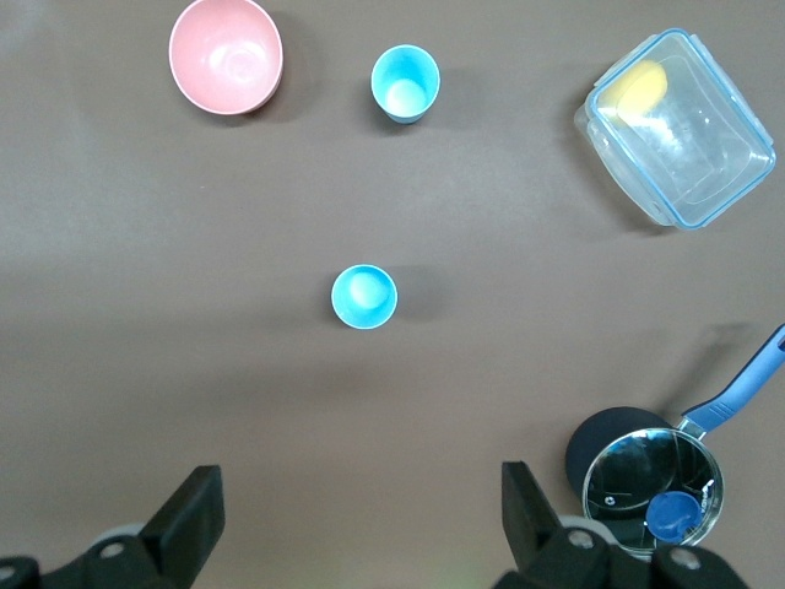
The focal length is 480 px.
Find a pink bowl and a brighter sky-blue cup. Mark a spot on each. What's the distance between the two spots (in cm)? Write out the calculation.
Pink bowl: at (225, 43), depth ~ 58.9 cm
Brighter sky-blue cup: at (405, 76), depth ~ 58.1 cm
Offset in the image plane ~ 23.0 cm
Depth offset = 58.9 - 58.1 = 0.8 cm
Total distance = sqrt(offset in the image plane**2 + depth offset**2) = sqrt(23.0**2 + 0.8**2) = 23.0 cm
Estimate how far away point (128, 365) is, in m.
0.666
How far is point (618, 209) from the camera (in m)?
0.618
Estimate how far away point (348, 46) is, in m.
0.599
